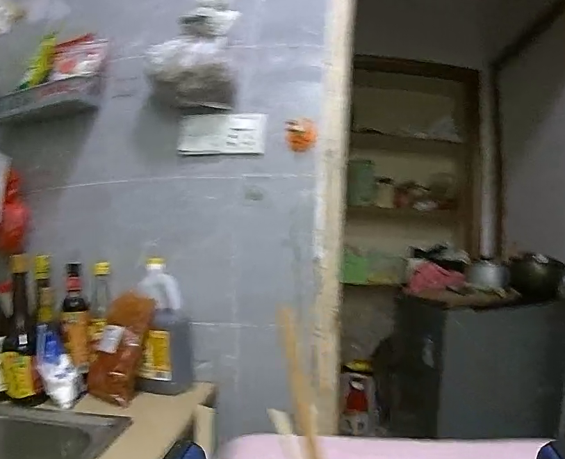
distance from camera to the point at (453, 83)	215.4cm
distance from camera to the point at (112, 227)	87.2cm
distance from camera to the point at (194, 371)	83.4cm
distance from camera to the point at (253, 149)	86.2cm
distance from camera to the point at (397, 71)	216.7cm
distance from camera to the point at (474, 113)	206.4cm
